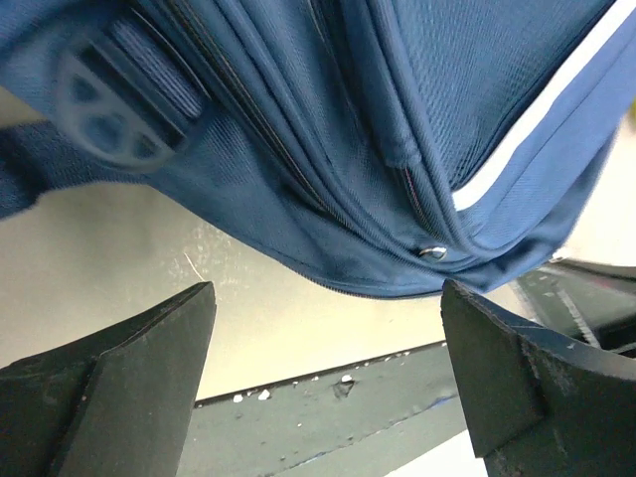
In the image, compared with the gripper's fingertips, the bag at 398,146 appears higher.
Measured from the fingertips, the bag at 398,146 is 64 mm away.
